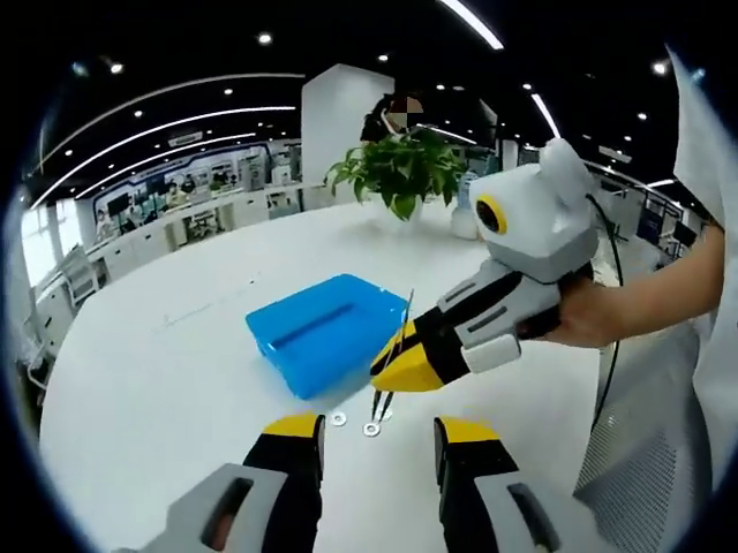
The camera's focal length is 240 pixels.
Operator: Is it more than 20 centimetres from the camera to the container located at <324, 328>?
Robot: Yep
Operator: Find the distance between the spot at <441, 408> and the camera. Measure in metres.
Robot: Roughly 0.225 metres.
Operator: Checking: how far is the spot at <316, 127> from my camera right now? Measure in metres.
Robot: Approximately 2.597 metres.
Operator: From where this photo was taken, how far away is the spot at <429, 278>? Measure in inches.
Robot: 18.5 inches.
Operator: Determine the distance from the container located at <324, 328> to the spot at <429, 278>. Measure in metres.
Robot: I get 0.237 metres.
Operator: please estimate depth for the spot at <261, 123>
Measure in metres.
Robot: I'd estimate 3.522 metres.
